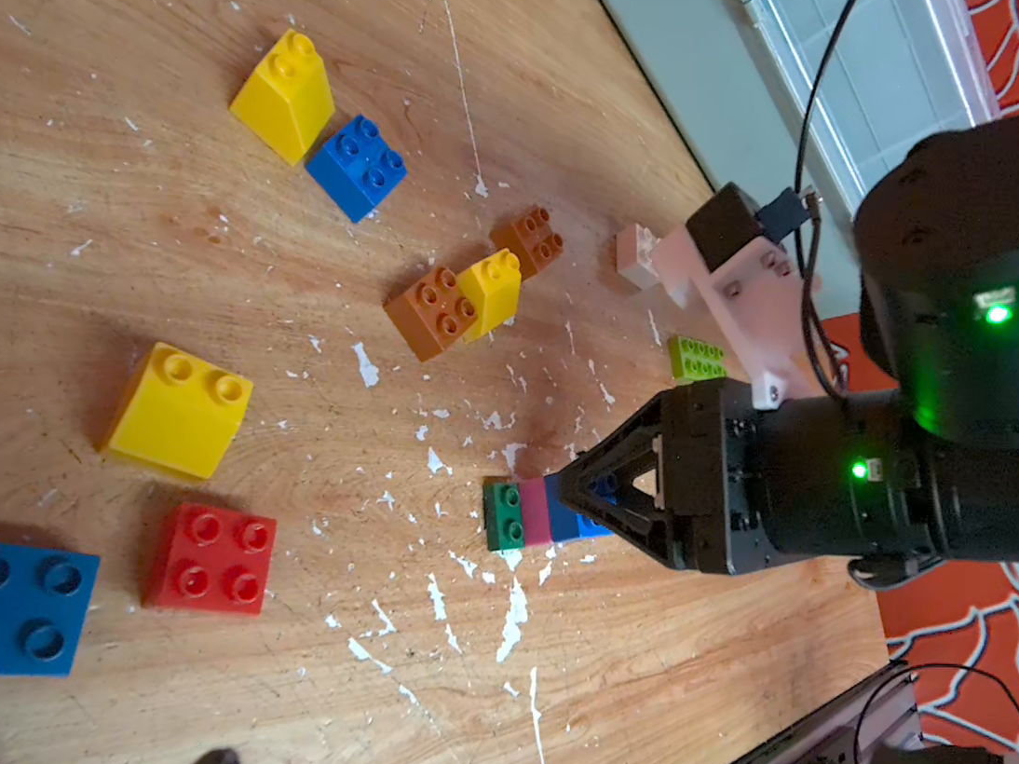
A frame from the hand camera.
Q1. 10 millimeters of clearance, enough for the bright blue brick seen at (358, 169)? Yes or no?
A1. No

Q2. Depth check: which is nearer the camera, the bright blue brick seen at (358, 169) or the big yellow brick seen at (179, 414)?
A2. The big yellow brick

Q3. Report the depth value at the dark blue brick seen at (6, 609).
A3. 167 millimeters

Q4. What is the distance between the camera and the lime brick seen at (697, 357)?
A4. 488 millimeters

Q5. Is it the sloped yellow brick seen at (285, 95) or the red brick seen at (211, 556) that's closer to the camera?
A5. The red brick

